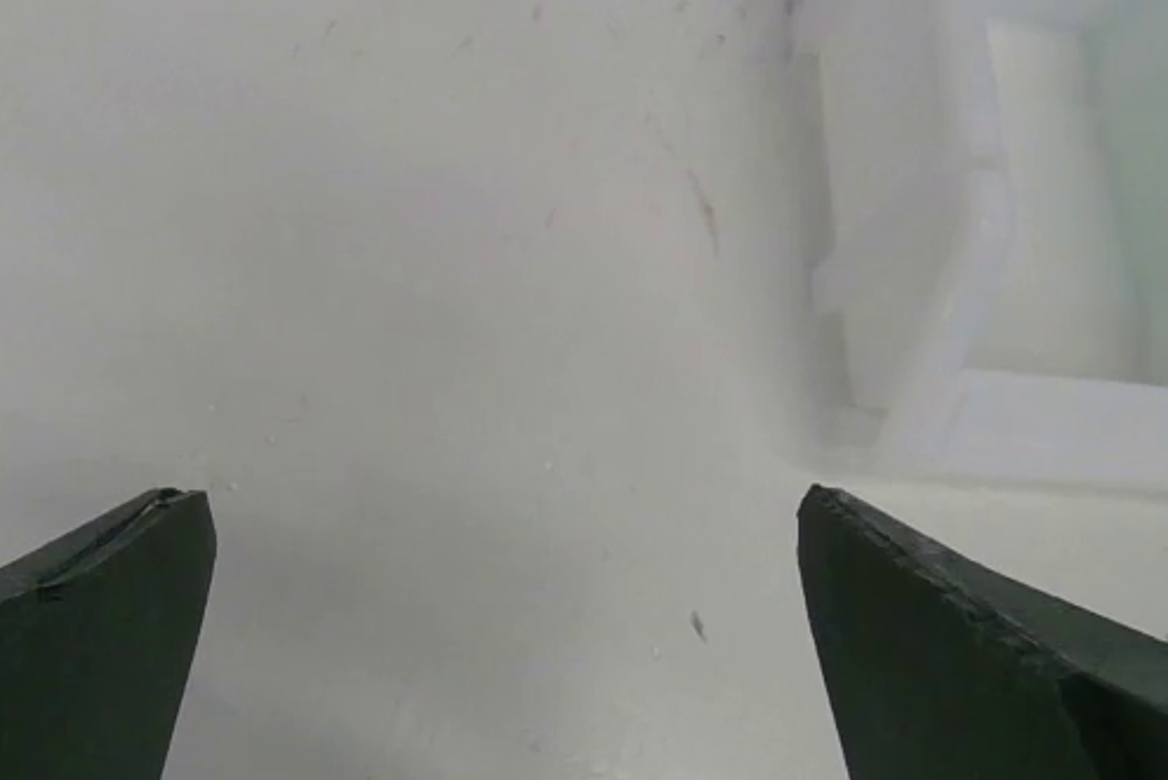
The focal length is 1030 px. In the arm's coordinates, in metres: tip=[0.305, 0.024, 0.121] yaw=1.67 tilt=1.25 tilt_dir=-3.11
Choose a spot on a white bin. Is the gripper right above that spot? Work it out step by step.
White bin: pixel (1126, 192)
Spot straight below the gripper: (413, 627)
Gap right in the picture: about 0.223 m
Gap up in the picture: about 0.140 m
Picture right, in the arm's axes = (cos(yaw), sin(yaw)) = (cos(1.67), sin(1.67)) = (-0.099, 0.995)
Picture up, in the arm's axes = (-sin(yaw), cos(yaw)) = (-0.995, -0.099)
Move = gap right * picture right + gap up * picture up = 0.223 * (-0.099, 0.995) + 0.140 * (-0.995, -0.099) = (-0.161, 0.208) m
New position = tip + move = (0.305, 0.024) + (-0.161, 0.208) = (0.144, 0.232) m
Length of the move = sqrt((-0.161)^2 + 0.208^2) = 0.263 m
Lined up (within 0.02 m)? 0.263 >= 0.02, so no
